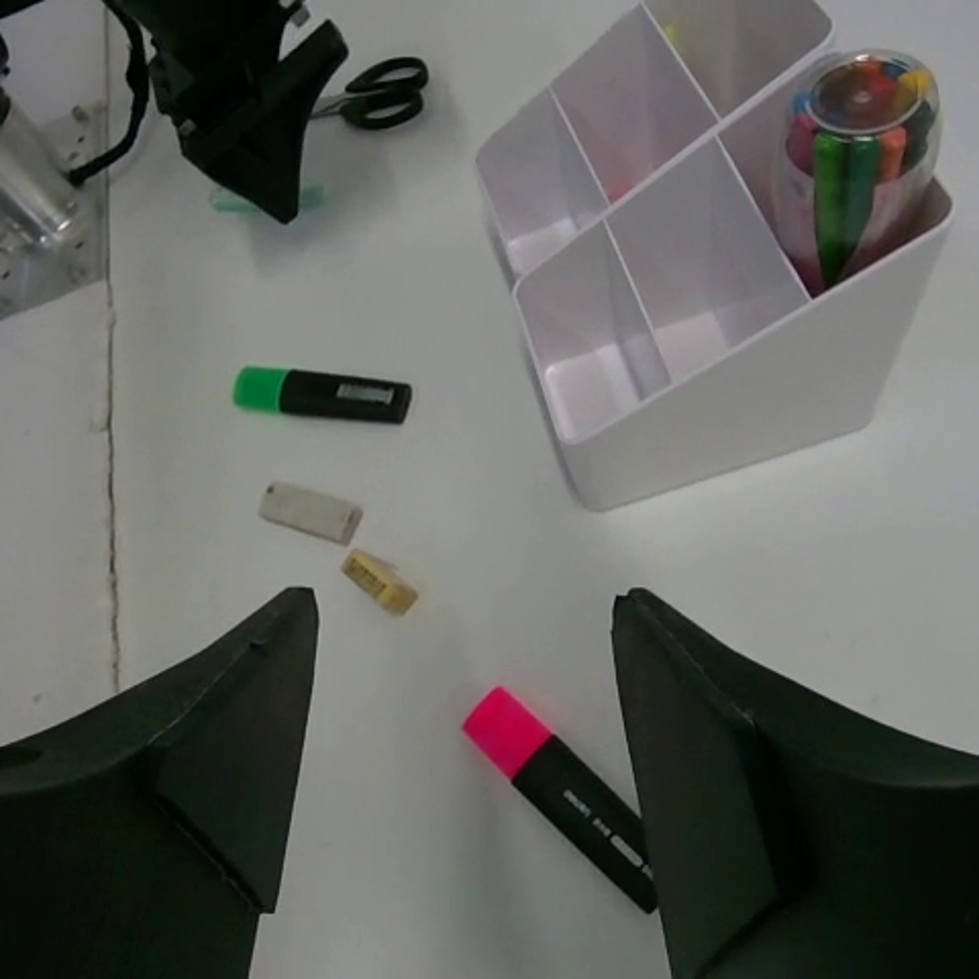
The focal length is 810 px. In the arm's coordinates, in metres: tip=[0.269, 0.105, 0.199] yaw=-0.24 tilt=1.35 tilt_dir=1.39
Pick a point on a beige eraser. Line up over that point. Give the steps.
Beige eraser: at (376, 576)
Going straight down, the gripper lands at: (595, 778)
Gap right in the picture: about -0.094 m
Gap up in the picture: about 0.095 m
Picture right, in the arm's axes = (cos(yaw), sin(yaw)) = (cos(-0.24), sin(-0.24)) = (0.971, -0.238)
Picture up, in the arm's axes = (-sin(yaw), cos(yaw)) = (0.238, 0.971)
Move = gap right * picture right + gap up * picture up = -0.094 * (0.971, -0.238) + 0.095 * (0.238, 0.971) = (-0.069, 0.115) m
Goal = tip + move = (0.269, 0.105) + (-0.069, 0.115) = (0.200, 0.220) m
Length of the move = sqrt((-0.069)^2 + 0.115^2) = 0.134 m
Already lined up (within 0.02 m)? 0.134 >= 0.02, so no
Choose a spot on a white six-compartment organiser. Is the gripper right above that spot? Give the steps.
White six-compartment organiser: at (690, 294)
Going straight down, the gripper lands at: (595, 778)
Gap right in the picture: about 0.068 m
Gap up in the picture: about 0.227 m
Picture right, in the arm's axes = (cos(yaw), sin(yaw)) = (cos(-0.24), sin(-0.24)) = (0.971, -0.238)
Picture up, in the arm's axes = (-sin(yaw), cos(yaw)) = (0.238, 0.971)
Move = gap right * picture right + gap up * picture up = 0.068 * (0.971, -0.238) + 0.227 * (0.238, 0.971) = (0.120, 0.204) m
Goal = tip + move = (0.269, 0.105) + (0.120, 0.204) = (0.389, 0.309) m
Length of the move = sqrt(0.120^2 + 0.204^2) = 0.237 m
Lined up (within 0.02 m)? 0.237 >= 0.02, so no
